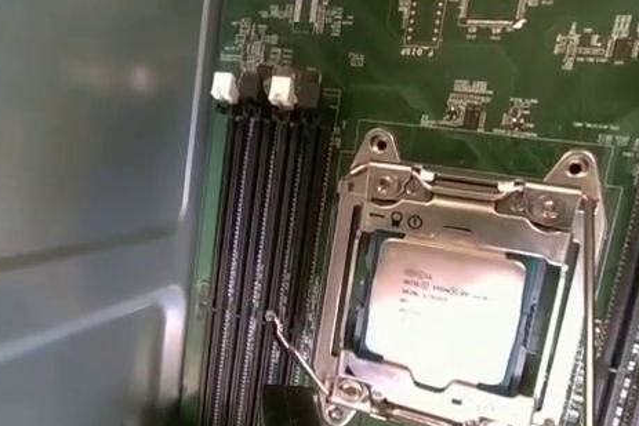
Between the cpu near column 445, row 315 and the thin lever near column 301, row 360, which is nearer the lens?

Should be the cpu.

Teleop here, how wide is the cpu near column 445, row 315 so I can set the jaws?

It's about 4.3 cm across.

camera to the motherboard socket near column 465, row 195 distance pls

Looks like 15.8 cm.

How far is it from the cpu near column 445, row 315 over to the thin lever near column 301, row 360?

Approximately 5.4 cm.

